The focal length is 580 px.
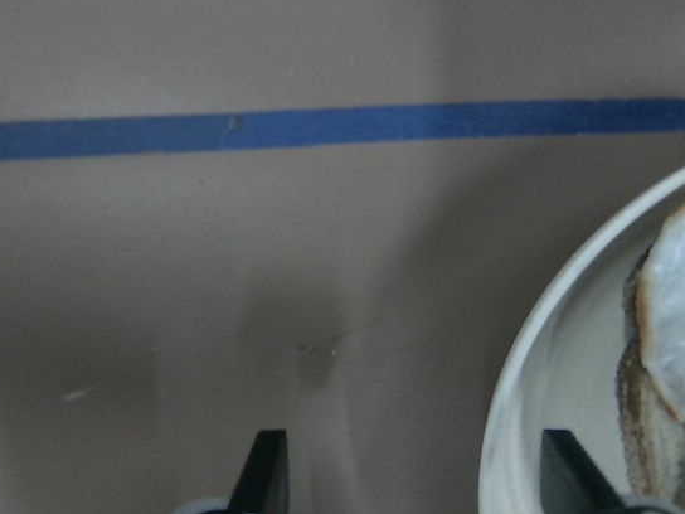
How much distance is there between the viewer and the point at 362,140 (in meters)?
0.164

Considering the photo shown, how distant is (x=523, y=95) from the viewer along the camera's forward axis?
16.4 centimetres

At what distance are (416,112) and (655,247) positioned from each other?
2.95 inches

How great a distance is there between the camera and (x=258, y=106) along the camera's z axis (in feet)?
0.522

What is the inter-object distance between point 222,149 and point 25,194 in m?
0.054

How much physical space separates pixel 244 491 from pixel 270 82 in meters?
0.102

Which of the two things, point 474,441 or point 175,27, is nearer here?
point 175,27

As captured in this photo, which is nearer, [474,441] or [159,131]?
[159,131]

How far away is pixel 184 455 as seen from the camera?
0.607 feet

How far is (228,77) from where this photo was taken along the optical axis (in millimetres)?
157

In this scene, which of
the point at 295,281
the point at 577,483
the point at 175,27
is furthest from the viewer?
the point at 295,281

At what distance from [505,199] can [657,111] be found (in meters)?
0.052

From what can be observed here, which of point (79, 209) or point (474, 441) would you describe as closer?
point (79, 209)

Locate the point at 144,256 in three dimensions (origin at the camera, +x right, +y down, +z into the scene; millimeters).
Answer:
(-56, 0, 167)

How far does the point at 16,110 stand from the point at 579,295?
0.168 metres

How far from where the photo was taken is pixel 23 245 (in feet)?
0.538

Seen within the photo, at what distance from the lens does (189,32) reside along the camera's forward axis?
153mm

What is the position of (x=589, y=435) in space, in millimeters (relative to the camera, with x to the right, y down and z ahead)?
(81, 59, 190)

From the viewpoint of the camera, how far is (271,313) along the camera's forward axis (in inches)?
6.88

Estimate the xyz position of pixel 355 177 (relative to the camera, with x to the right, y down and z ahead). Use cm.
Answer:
(0.4, -2.3, 16.6)

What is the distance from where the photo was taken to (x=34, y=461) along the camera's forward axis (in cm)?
18.1

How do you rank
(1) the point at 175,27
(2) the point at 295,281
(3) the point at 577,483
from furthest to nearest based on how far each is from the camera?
(2) the point at 295,281 > (1) the point at 175,27 > (3) the point at 577,483

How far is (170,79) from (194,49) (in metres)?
0.010
